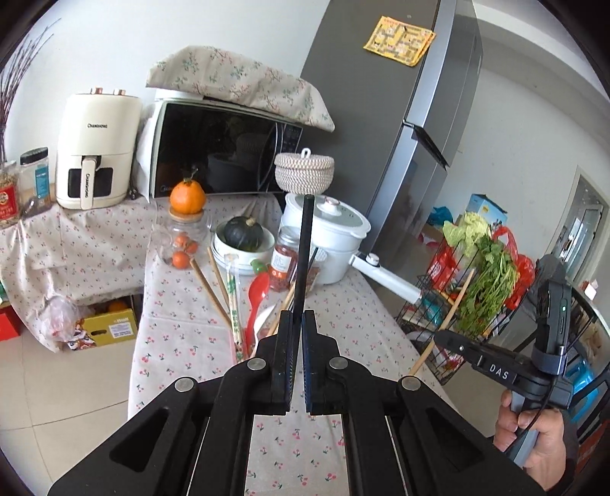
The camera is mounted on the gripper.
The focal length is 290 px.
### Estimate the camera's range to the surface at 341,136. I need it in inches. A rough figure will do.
31 inches

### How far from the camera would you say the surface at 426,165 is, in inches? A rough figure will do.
31 inches

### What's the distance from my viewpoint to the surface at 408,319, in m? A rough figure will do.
0.68 metres

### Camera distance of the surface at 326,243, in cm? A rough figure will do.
54 centimetres

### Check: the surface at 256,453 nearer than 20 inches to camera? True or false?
true

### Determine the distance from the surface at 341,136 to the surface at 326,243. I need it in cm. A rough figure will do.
50 centimetres

